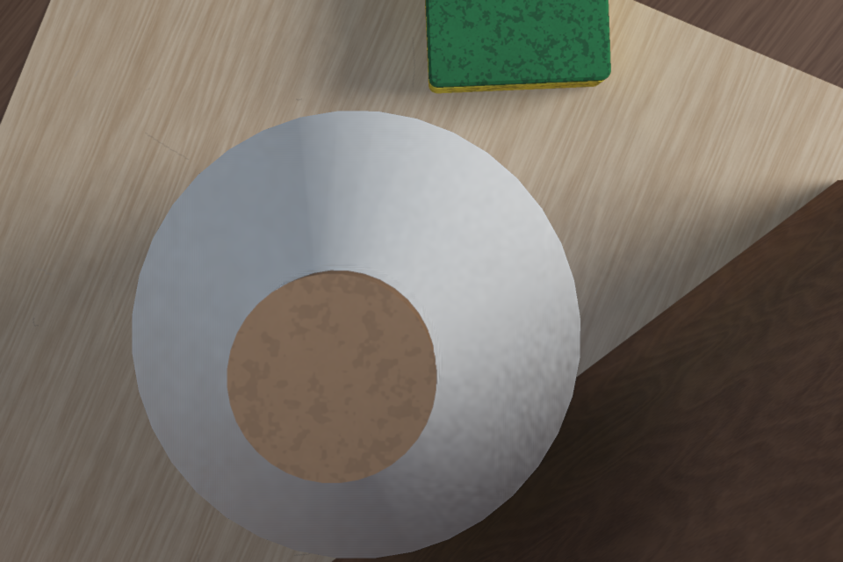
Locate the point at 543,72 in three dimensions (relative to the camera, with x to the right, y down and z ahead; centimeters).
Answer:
(4.1, -6.9, 48.9)

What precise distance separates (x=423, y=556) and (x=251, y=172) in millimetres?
183

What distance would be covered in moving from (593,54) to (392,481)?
0.884 ft

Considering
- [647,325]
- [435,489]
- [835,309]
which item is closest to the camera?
[435,489]

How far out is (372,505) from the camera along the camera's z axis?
0.260 m

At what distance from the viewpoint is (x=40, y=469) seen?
524 millimetres

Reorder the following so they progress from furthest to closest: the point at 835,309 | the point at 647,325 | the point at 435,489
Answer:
the point at 647,325 → the point at 835,309 → the point at 435,489

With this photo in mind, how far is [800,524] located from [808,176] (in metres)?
0.298

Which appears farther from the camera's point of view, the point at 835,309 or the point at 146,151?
the point at 146,151

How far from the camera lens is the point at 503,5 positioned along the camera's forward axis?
0.488 meters

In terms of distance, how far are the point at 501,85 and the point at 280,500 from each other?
26.1 cm

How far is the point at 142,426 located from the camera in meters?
0.523

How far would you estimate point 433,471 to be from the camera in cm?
25.5

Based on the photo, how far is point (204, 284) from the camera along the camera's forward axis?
0.258 metres

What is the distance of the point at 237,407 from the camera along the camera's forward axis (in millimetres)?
210

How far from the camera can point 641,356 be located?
0.472m

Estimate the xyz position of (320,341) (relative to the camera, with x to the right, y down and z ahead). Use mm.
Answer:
(-14, 9, 210)

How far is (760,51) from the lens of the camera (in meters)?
0.518

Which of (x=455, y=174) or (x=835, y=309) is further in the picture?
(x=835, y=309)

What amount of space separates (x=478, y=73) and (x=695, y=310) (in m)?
0.106

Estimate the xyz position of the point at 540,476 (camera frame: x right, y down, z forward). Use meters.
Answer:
(0.033, 0.055, 0.413)

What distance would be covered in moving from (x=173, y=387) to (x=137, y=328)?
0.071ft

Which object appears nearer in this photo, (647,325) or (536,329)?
(536,329)
